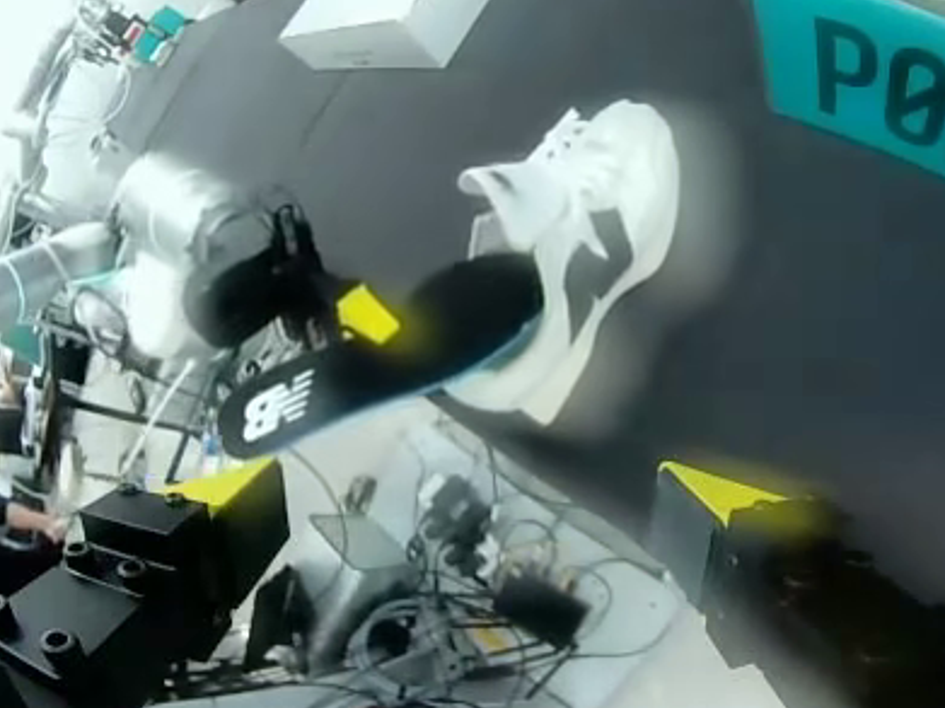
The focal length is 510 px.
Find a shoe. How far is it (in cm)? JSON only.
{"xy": [578, 252], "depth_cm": 36.0}
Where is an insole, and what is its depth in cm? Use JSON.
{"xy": [387, 368], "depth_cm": 31.4}
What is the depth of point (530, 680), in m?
0.819
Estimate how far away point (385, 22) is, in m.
0.597
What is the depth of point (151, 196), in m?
0.420
